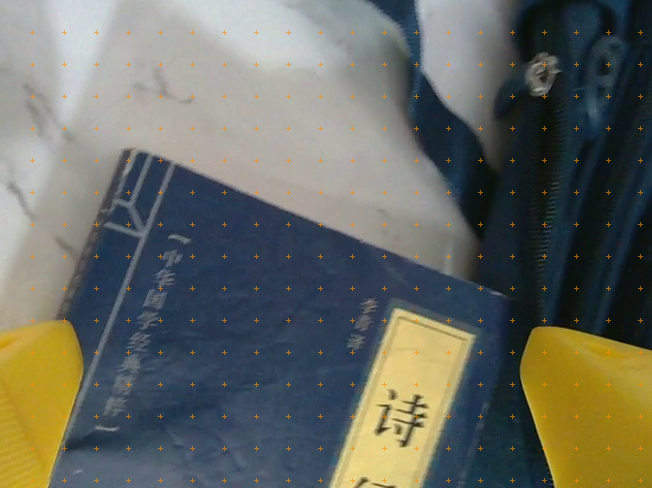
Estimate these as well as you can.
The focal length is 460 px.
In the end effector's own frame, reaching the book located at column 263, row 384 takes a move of 1.0 centimetres left, 2.7 centimetres down and 1.3 centimetres forward.
